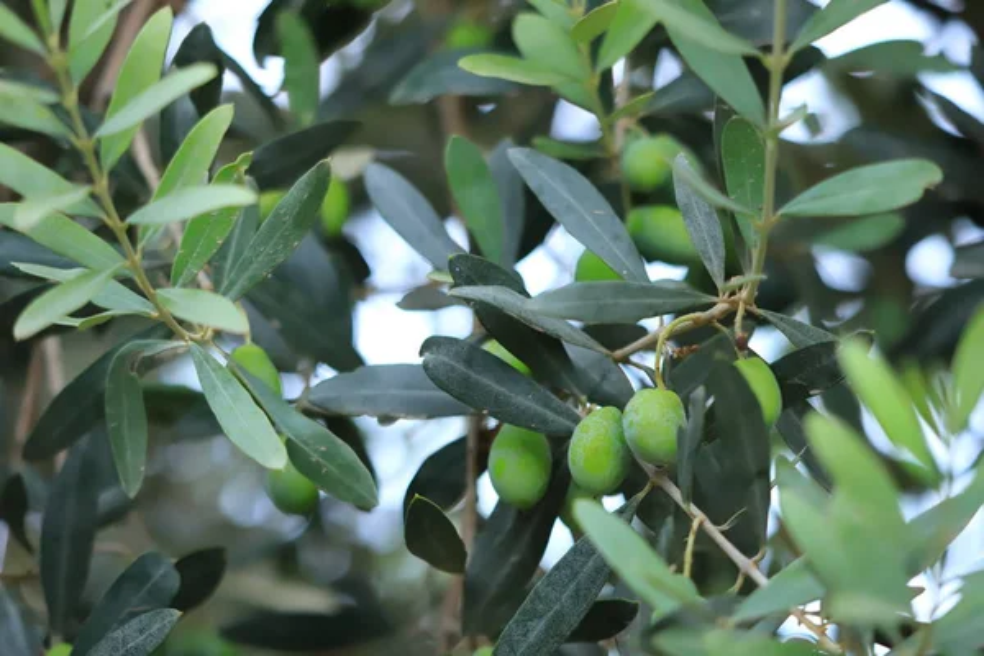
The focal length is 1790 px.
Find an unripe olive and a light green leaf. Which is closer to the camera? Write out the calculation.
Unripe olive: pixel (599, 451), depth ≈ 45.3 cm
Light green leaf: pixel (866, 189), depth ≈ 41.0 cm
Compare the depths: 41.0 < 45.3
Closer: light green leaf
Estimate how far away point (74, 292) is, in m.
0.404
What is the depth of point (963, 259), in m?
0.616
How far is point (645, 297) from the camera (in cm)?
45.2
